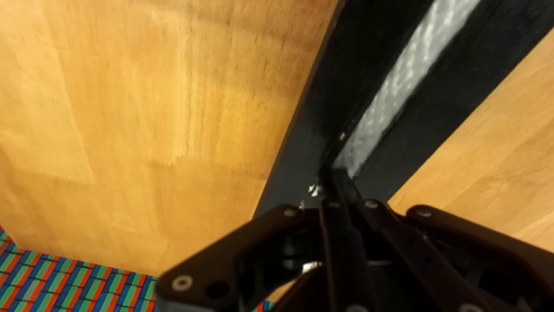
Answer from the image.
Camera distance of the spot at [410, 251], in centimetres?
Estimated at 9 cm.

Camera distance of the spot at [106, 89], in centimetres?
Estimated at 22 cm.

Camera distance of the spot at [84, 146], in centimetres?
Estimated at 27 cm.

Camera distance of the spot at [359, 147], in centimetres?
Estimated at 16 cm.

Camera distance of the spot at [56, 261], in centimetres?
Estimated at 72 cm.

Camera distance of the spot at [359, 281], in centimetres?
Estimated at 8 cm.

